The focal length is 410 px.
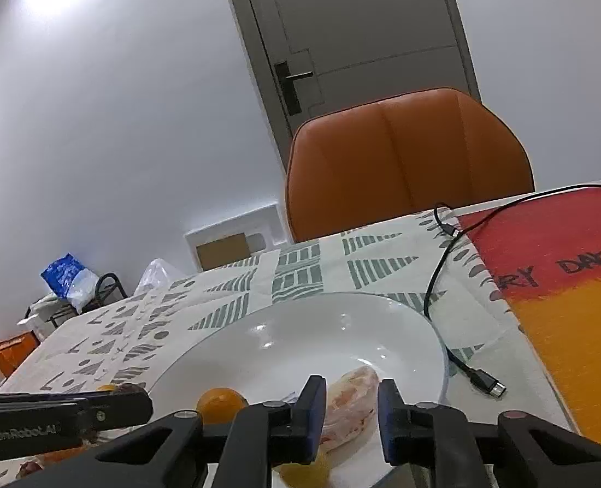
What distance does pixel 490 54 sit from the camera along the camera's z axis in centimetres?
130.6

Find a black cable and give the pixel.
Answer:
(484, 381)

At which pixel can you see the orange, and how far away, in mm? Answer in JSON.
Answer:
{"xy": [221, 403], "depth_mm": 232}

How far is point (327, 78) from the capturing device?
1606 millimetres

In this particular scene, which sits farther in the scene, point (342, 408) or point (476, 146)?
point (476, 146)

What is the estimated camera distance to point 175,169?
1.786 metres

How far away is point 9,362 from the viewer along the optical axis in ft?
6.876

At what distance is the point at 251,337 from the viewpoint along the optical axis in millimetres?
318

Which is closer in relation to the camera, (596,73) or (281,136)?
(596,73)

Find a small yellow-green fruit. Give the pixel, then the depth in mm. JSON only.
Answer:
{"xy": [305, 474], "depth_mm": 176}

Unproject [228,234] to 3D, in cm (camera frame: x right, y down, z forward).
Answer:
(-32.7, -4.4, 182.9)

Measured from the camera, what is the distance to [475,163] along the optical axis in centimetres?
73.4

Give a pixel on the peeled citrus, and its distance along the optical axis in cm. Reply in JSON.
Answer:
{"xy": [352, 406], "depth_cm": 21.4}

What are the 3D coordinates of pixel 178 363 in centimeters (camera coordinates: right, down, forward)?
(-9.7, 9.0, 29.9)

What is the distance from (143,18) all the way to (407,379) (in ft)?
6.254

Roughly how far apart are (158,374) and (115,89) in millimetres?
1725

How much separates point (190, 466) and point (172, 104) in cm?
183.1

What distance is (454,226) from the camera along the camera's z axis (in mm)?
410

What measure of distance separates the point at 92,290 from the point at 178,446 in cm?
205.2

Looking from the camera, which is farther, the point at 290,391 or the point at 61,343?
the point at 61,343

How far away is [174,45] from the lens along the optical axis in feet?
5.224
